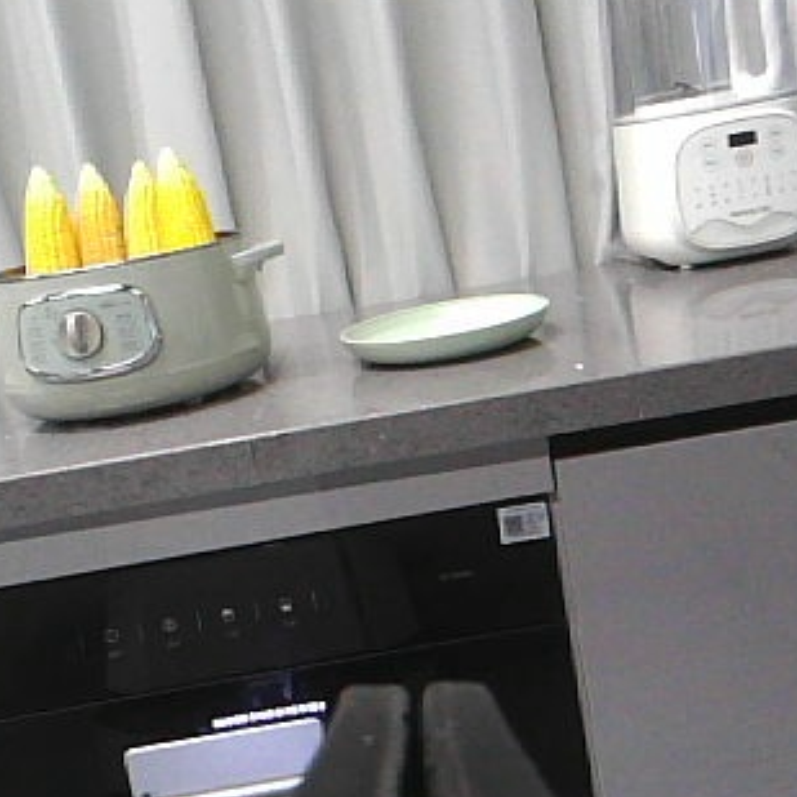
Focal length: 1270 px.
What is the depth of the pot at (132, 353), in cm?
106.3
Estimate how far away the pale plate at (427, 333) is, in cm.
113.5
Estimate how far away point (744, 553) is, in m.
1.026
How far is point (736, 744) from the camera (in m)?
1.072
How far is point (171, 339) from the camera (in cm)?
108.2
